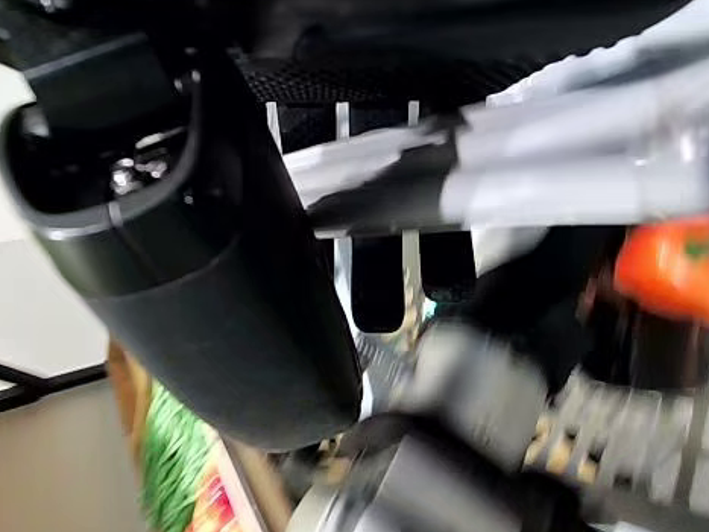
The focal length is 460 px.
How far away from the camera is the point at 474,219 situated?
0.317 feet

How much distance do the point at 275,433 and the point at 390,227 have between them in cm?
4.8

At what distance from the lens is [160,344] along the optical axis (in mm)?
66

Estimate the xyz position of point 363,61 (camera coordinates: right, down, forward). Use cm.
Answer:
(0.1, -2.8, 6.2)

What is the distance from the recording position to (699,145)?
0.075 metres

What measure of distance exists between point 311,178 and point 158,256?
2.18 inches

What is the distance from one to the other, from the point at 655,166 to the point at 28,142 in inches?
3.68

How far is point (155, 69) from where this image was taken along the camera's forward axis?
50mm

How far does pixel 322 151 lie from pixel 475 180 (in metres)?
0.037

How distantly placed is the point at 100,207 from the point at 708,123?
0.090m

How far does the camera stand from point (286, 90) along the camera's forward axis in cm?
7.5

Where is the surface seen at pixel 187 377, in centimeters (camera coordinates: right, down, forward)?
(-2.7, 1.8, 7.3)

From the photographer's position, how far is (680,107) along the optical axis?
0.077 metres

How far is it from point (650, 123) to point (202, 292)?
0.257 feet

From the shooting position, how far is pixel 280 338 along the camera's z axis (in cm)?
7.1

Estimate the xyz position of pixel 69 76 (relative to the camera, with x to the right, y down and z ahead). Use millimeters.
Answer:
(-32, -21, 49)

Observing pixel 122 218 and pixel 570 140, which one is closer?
pixel 122 218

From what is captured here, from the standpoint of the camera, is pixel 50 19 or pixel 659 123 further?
pixel 659 123

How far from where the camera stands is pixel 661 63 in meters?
0.082

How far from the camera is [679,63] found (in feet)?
0.261

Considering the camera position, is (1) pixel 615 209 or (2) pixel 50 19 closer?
(2) pixel 50 19
